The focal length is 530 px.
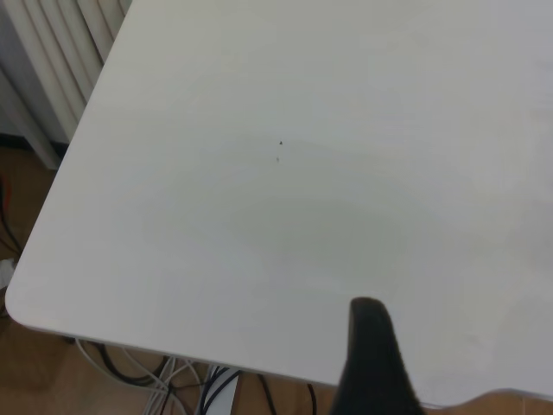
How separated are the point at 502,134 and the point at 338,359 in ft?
1.76

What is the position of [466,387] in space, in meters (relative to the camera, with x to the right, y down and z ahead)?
(0.157, 0.149, 0.456)

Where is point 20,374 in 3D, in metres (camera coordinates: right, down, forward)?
(-0.694, 0.427, 1.415)

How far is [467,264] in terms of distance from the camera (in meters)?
0.51

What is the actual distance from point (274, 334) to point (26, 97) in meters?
1.32

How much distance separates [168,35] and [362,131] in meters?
0.27

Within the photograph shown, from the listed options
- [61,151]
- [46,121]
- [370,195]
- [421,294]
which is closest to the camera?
[421,294]

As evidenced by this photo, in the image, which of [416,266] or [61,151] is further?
[61,151]

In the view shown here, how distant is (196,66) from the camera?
2.051 ft

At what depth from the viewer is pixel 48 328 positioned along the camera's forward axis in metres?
0.49

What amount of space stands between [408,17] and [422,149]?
19.3 centimetres

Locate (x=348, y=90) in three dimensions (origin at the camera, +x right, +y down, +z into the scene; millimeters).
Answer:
(75, -141, 605)

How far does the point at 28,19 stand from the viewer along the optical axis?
85.2 cm

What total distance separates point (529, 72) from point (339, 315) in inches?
23.33

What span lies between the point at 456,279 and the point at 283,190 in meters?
0.19

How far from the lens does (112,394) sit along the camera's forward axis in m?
1.38

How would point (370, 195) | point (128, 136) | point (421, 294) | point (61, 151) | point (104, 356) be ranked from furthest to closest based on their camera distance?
point (61, 151) → point (104, 356) → point (128, 136) → point (370, 195) → point (421, 294)

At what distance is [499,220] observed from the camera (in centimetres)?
52.6

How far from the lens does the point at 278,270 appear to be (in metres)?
0.51

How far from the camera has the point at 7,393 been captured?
1391mm

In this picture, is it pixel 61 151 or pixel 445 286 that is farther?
pixel 61 151

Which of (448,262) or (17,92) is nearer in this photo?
(448,262)

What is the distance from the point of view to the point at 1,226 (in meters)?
1.68
